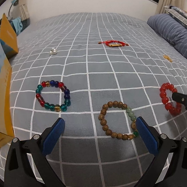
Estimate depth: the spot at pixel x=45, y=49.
Around 237mm
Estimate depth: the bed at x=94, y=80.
Around 152mm
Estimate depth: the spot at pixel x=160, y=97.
Around 135mm
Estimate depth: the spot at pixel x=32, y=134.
Around 98mm
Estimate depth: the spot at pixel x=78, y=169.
Around 77mm
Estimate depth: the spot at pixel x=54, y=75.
Around 161mm
